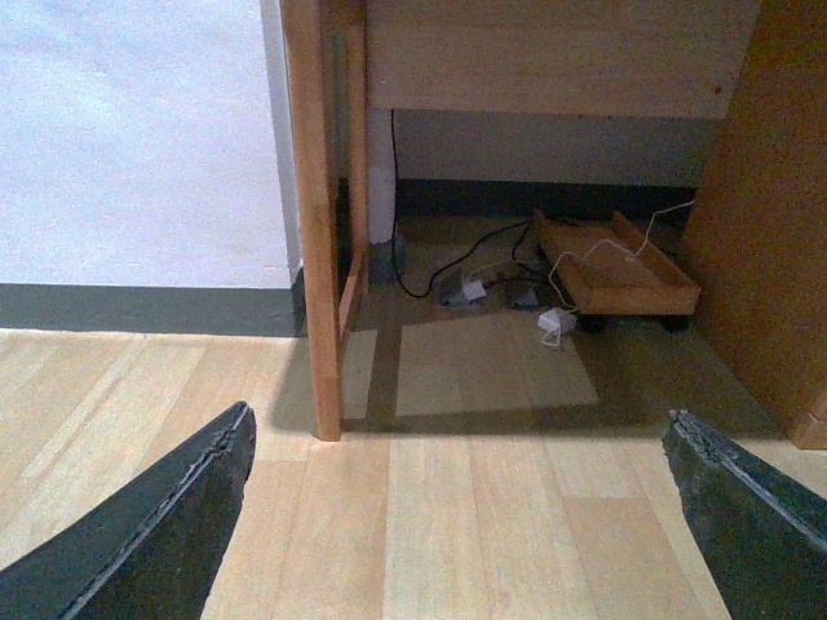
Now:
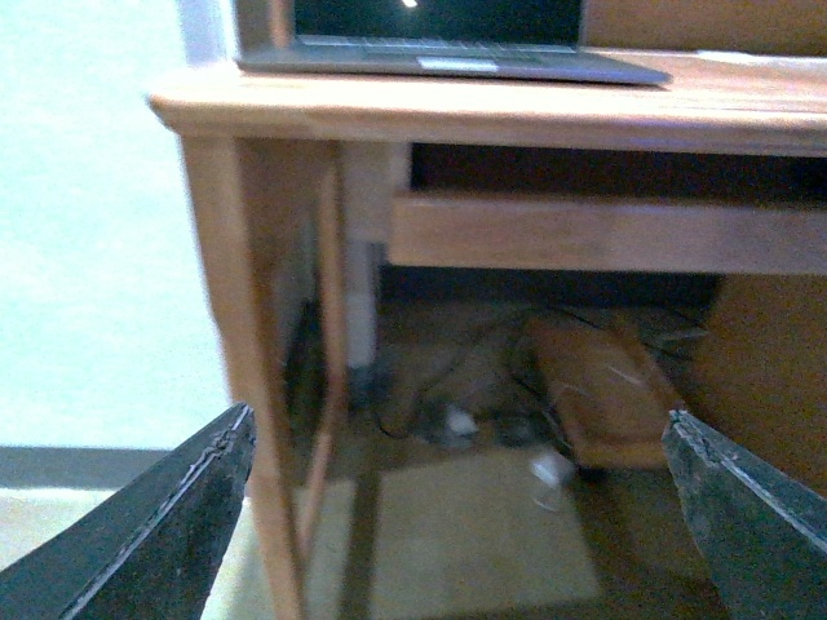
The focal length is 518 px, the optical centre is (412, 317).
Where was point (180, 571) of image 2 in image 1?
on the gripper
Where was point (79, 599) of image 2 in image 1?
on the gripper
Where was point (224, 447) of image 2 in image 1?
on the gripper
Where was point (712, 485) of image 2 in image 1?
on the gripper
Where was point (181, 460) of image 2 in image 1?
on the gripper
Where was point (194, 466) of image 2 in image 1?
on the gripper
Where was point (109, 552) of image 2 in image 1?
on the gripper
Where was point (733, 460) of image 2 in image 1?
on the gripper
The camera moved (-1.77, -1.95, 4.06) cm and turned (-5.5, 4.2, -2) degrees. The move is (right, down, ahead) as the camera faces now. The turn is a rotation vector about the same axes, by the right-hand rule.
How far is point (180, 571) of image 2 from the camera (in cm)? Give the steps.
Match in image 1: it moves with the camera, so can't triangulate
Depth by eye ≈ 7.5 cm
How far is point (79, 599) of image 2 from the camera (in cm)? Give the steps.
Match in image 1: it moves with the camera, so can't triangulate
Depth by eye ≈ 5.7 cm
